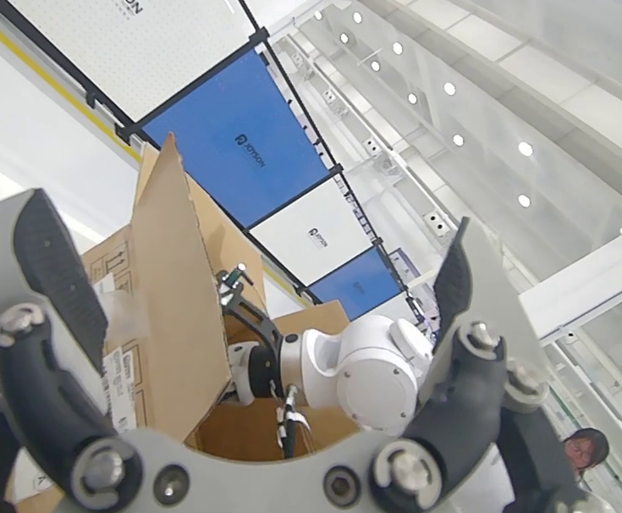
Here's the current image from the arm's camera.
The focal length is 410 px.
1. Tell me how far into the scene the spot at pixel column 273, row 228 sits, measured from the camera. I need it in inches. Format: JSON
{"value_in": 148.5}
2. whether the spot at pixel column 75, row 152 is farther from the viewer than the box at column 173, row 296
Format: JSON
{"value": true}
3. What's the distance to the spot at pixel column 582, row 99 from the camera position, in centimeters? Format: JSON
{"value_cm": 467.6}
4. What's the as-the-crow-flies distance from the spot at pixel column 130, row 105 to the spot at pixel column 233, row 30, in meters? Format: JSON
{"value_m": 0.802}
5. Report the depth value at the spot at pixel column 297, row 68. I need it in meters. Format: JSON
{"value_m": 7.031}
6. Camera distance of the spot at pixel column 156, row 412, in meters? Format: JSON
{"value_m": 0.283}
